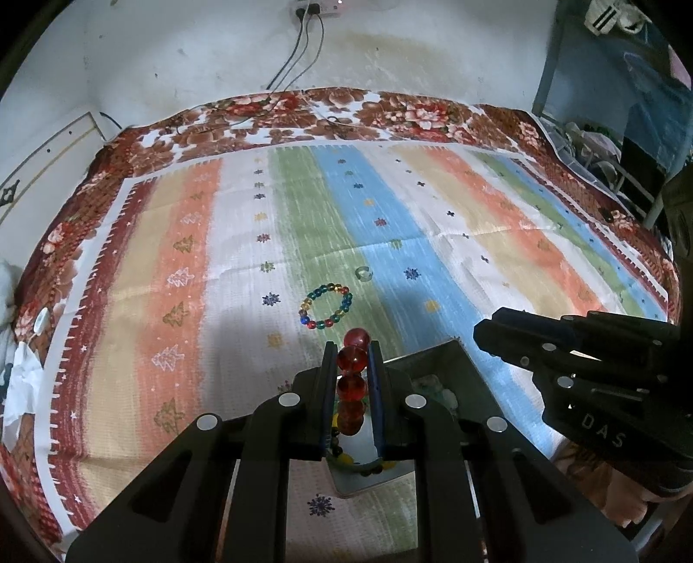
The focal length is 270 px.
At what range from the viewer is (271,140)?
643mm

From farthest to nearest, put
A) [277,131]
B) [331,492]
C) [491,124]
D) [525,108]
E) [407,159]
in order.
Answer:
[525,108] > [491,124] > [277,131] > [407,159] > [331,492]

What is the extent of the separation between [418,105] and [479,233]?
2.282ft

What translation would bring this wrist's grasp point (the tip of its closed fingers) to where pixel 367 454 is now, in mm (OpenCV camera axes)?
(15, 119, 79)

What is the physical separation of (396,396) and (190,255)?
0.390 metres

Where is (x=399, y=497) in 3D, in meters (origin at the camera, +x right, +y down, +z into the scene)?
(0.043, 0.189, 0.179)

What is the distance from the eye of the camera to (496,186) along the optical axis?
23.30 inches

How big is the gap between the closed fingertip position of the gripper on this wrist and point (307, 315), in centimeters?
18.5

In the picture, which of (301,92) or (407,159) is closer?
(407,159)

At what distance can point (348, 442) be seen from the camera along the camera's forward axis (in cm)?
21.6

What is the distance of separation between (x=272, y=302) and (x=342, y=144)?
52.8 cm

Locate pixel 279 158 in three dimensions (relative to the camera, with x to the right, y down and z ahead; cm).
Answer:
(-17.3, -30.6, 57.0)

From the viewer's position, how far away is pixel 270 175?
0.515 meters

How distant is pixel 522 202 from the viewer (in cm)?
56.1

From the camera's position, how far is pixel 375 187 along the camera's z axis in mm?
507

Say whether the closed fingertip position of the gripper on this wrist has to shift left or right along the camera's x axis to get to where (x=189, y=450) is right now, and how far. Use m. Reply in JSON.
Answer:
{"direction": "left", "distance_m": 0.041}

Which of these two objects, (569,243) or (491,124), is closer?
(569,243)

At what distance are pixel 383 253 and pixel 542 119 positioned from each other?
137.8 cm

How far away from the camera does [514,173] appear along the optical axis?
69.7 centimetres

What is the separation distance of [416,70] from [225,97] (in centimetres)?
79.2

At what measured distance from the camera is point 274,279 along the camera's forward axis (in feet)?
1.110

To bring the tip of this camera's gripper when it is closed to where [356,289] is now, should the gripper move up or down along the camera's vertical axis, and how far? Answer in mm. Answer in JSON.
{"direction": "up", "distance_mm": 30}

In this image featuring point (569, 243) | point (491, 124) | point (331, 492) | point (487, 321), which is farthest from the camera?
point (491, 124)

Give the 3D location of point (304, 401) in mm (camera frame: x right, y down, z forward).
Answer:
(-14, 34, 73)

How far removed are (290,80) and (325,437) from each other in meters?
1.137

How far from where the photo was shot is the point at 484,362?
0.903ft

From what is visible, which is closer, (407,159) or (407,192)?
(407,192)
